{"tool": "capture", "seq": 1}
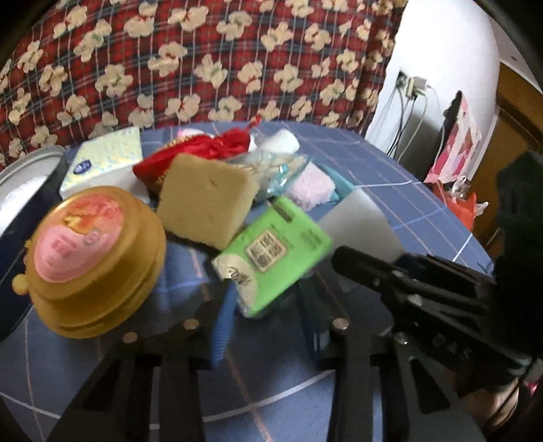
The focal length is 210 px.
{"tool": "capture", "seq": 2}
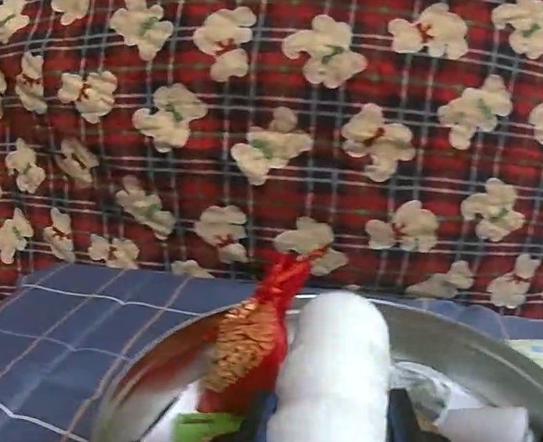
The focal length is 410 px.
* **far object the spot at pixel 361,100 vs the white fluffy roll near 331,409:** spot at pixel 361,100
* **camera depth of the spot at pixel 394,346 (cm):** 30
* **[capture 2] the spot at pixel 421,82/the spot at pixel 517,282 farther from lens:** spot at pixel 517,282
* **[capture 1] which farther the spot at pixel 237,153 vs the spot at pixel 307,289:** spot at pixel 237,153
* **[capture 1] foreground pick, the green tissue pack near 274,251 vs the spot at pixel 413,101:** green tissue pack near 274,251
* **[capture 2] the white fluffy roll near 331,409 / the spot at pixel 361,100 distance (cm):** 33
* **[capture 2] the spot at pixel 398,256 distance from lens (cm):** 42
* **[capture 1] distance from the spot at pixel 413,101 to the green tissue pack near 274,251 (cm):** 92
